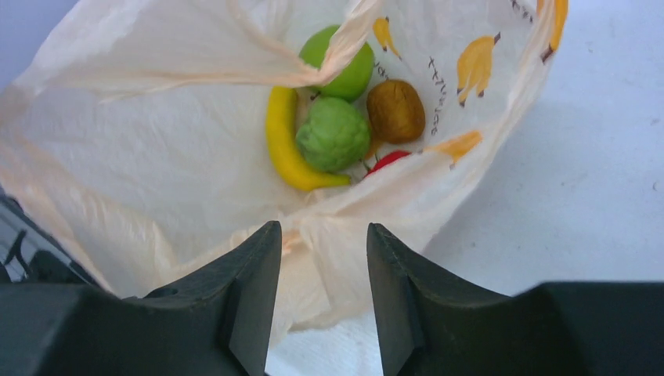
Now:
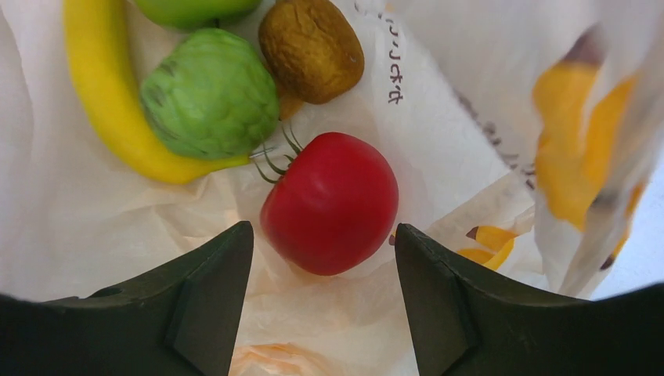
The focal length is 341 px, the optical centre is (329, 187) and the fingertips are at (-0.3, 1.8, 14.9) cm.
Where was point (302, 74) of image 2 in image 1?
[385, 123]
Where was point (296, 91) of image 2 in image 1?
[382, 134]
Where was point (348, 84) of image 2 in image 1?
[414, 134]
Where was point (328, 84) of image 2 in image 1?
[401, 129]
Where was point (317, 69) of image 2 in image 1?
[396, 119]
